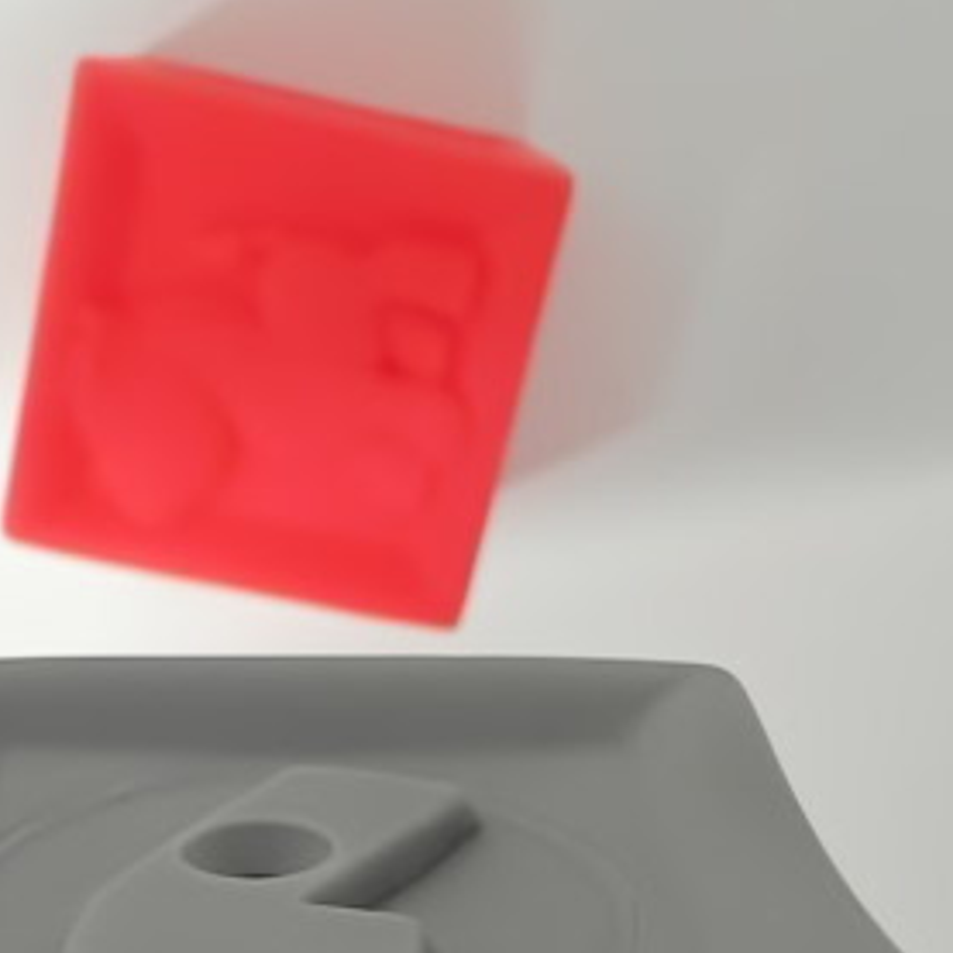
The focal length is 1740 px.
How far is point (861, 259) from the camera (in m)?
0.239
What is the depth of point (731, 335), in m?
0.242
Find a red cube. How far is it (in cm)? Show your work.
Pixel: (294, 280)
Edges: (224, 580), (330, 100)
Apparent size = √((330 - 224)² + (580 - 100)²) = 492 px
Real size ≈ 5.4 cm
Distance = focal length × real size / apparent size = 1740 × 5.4 / 492 = 19.1 cm
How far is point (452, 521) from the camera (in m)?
0.198
